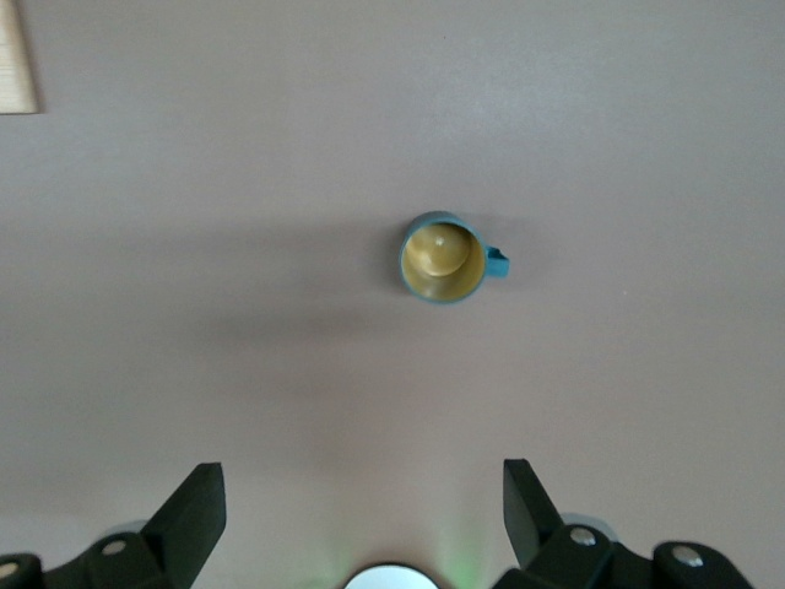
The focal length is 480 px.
- the cup horizontal side vs hand: right
- EE vertical move in image to aim at the cup: up
- forward gripper travel left to the small handle at 497,266: 32.5 centimetres
- the small handle at 497,266 left-right offset relative to the gripper: right: 11.7 centimetres
- the small handle at 497,266 height off gripper centerline, wrist view: up: 5.2 centimetres
